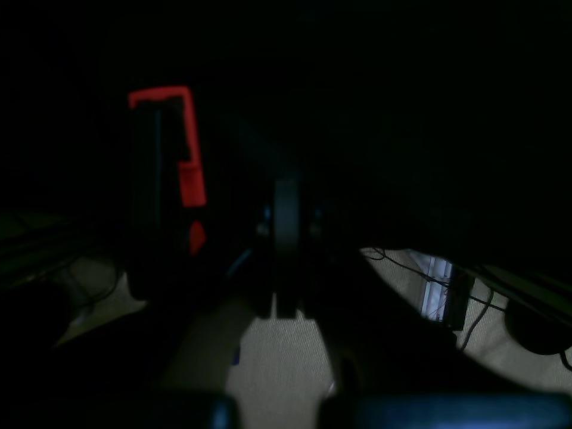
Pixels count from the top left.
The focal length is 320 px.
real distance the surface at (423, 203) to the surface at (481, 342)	37.4 in
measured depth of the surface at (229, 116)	6.0 in
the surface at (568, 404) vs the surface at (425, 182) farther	The surface at (425, 182)
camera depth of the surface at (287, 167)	6.0 in
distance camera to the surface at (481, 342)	35.1 in
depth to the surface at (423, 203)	6.0 in
